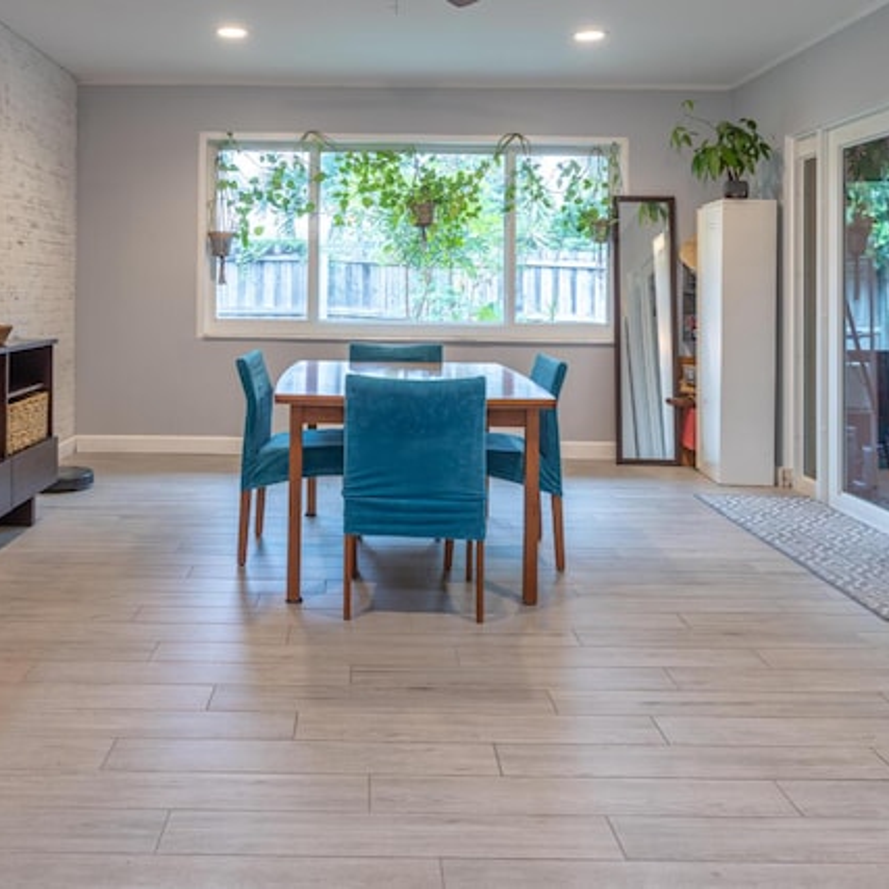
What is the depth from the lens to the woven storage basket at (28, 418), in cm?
527.7
